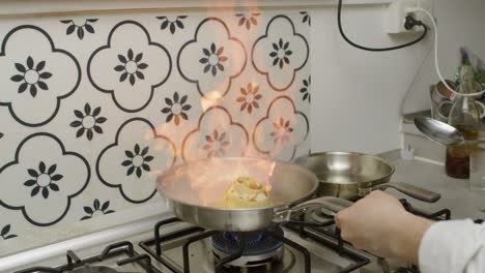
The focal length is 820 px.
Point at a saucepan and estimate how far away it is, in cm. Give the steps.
Location: (217, 178)
Edges: (159, 190), (351, 203)
Apparent size = sqrt((351 - 159)**2 + (203 - 190)**2) = 192 px
Real size ~ 32.5 cm
Depth = focal length * real size / apparent size = 820 * 32.5 / 192 = 138.8 cm
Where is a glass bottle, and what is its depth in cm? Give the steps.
Location: (465, 125)
Edges: (459, 177), (468, 65)
Apparent size = sqrt((468 - 459)**2 + (177 - 65)**2) = 112 px
Real size ~ 22.9 cm
Depth = focal length * real size / apparent size = 820 * 22.9 / 112 = 167.7 cm
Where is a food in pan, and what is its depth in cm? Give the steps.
Location: (246, 194)
Edges: (224, 194), (268, 194)
Apparent size = 268 - 224 = 44 px
Real size ~ 7.2 cm
Depth = focal length * real size / apparent size = 820 * 7.2 / 44 = 134.2 cm
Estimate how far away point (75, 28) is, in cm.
130.4
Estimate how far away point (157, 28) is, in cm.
137.9
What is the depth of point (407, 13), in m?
1.709
